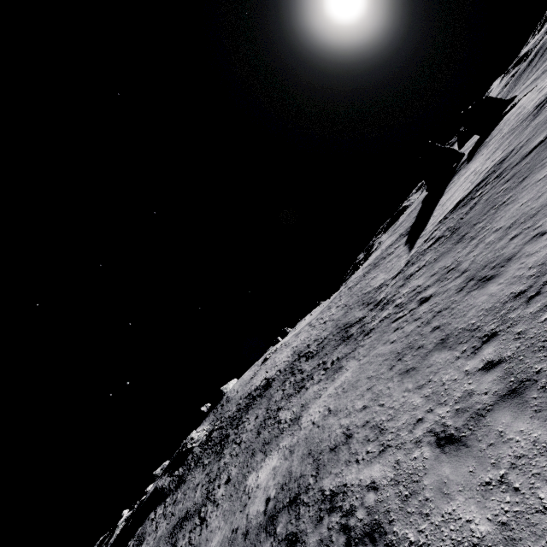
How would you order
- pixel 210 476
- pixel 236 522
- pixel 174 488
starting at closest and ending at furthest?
pixel 236 522 < pixel 210 476 < pixel 174 488

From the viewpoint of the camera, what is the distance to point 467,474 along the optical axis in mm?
4777

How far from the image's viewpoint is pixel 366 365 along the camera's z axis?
14.2 metres

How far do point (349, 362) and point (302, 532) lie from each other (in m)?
10.4

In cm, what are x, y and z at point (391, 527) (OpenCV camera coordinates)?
(235, 509, 548)

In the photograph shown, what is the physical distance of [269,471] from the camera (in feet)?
54.0

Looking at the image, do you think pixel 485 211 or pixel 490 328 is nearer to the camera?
pixel 490 328

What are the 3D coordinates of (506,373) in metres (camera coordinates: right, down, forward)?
(4.75, 2.03, 5.58)

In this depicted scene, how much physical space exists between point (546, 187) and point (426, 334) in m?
6.77

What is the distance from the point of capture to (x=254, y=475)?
18.9m

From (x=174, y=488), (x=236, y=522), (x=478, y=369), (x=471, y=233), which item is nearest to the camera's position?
(x=478, y=369)

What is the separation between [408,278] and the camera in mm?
19219

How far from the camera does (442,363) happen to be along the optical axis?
8.17 meters

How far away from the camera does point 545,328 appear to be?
5.43 meters

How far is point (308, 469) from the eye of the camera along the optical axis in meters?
11.2

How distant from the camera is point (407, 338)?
11867 mm

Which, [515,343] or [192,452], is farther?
[192,452]

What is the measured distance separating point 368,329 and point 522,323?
13278mm

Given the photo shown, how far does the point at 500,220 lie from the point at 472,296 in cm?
495

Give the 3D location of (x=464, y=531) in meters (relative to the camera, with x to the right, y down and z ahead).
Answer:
(2.90, 3.91, 4.15)

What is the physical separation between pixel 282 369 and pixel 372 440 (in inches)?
1240

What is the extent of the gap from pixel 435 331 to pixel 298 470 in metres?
8.49

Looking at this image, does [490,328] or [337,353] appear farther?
[337,353]
